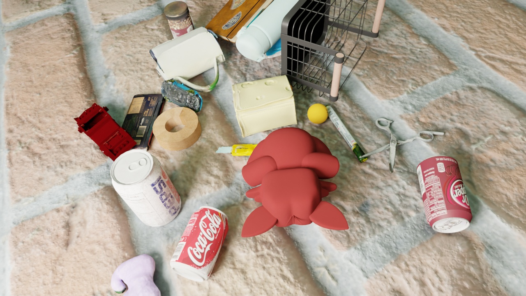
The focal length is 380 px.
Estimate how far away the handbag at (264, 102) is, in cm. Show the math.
Edges: (235, 111), (294, 98)
Physical size ≈ 11.9 cm
Size in the image = √((294 - 235)² + (111 - 98)²) = 60 px
Depth = focal length · physical size / size in the image = 380 · 11.9 / 60 = 75.4 cm
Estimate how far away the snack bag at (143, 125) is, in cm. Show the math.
Edges: (153, 93), (135, 148)
Physical size ≈ 12.1 cm
Size in the image = √((153 - 135)² + (148 - 93)²) = 58 px
Depth = focal length · physical size / size in the image = 380 · 12.1 / 58 = 79.3 cm
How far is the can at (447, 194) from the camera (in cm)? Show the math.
Edges: (433, 156), (453, 232)
Physical size ≈ 12.5 cm
Size in the image = √((453 - 433)² + (232 - 156)²) = 79 px
Depth = focal length · physical size / size in the image = 380 · 12.5 / 79 = 60.1 cm
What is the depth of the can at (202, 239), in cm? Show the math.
Edges: (215, 208), (186, 278)
Physical size ≈ 11.9 cm
Size in the image = √((215 - 186)² + (278 - 208)²) = 76 px
Depth = focal length · physical size / size in the image = 380 · 11.9 / 76 = 59.5 cm
